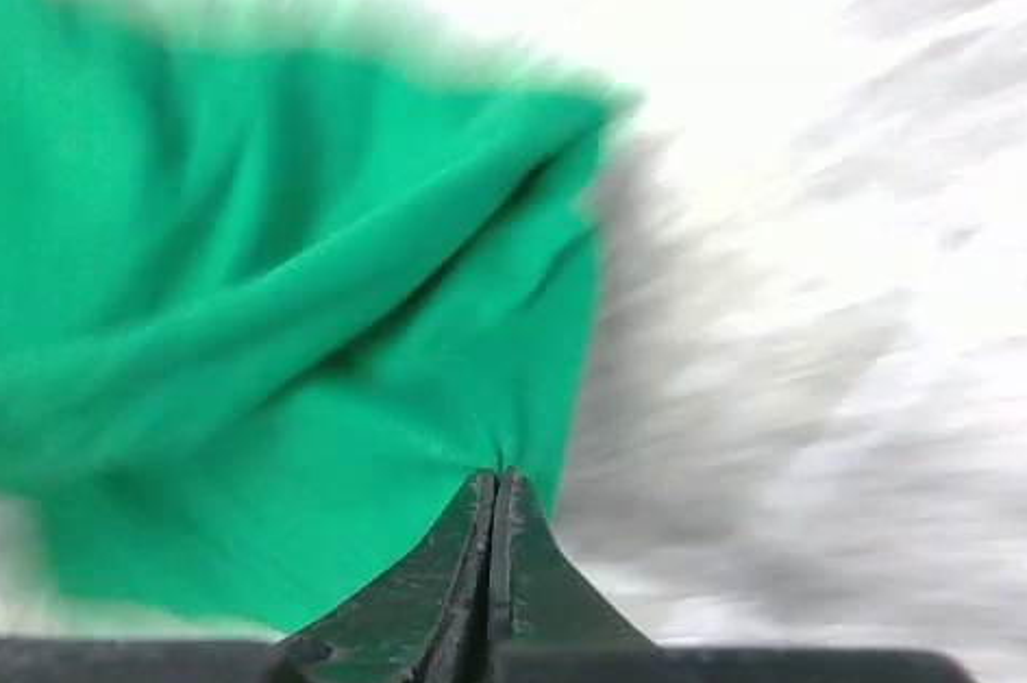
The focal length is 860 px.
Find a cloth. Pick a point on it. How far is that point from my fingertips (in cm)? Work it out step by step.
Where the fingertips would meet: pixel (497, 497), depth ≈ 14.9 cm
Cloth: pixel (253, 309), depth ≈ 22.8 cm
Forward = object depth − fingertip depth = 22.8 − 14.9 = 7.9 cm
Right of the fingertips ≈ -6.8 cm
Down from the fingertips ≈ -4.0 cm
Straight-line distance = √(forward² + right² + down²) = √(7.9² + (-6.8)² + (-4.0)²) = 11.2 cm
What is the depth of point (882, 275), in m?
0.231
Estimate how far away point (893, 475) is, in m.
0.234
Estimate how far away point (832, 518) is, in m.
0.236
